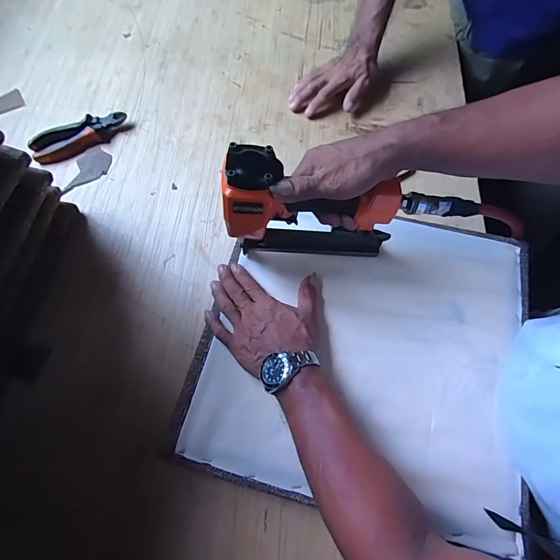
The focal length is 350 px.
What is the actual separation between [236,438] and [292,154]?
47.5 cm

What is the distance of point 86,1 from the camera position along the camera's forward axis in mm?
796

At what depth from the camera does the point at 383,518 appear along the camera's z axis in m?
0.26

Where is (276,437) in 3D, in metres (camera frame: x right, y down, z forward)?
(-0.005, 0.185, 0.395)

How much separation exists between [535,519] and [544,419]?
19.0 cm

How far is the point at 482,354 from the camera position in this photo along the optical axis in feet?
1.43

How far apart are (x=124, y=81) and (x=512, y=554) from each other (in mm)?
930

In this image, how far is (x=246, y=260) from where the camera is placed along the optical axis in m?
0.50

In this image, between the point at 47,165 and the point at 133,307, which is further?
the point at 47,165

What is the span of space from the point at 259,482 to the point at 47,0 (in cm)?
104.7

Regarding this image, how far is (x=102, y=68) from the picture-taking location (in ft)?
2.35

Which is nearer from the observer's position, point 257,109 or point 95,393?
point 95,393

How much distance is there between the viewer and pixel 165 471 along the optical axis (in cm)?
41.4

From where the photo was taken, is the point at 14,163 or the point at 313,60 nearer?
the point at 14,163

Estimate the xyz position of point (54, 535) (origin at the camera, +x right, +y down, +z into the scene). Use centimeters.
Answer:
(-24.5, 27.9, 36.3)

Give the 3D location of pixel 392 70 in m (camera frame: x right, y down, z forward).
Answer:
(0.219, -0.409, 0.706)

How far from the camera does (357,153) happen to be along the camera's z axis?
351 millimetres

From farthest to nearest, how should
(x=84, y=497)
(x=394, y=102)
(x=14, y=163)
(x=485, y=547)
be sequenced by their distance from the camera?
(x=394, y=102), (x=14, y=163), (x=84, y=497), (x=485, y=547)

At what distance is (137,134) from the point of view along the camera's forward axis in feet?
2.12

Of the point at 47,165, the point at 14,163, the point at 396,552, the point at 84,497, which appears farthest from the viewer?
the point at 47,165

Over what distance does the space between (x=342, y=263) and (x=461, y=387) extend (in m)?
0.22

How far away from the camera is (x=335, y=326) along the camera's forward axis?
46.4cm

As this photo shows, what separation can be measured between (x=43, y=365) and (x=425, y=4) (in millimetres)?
1015
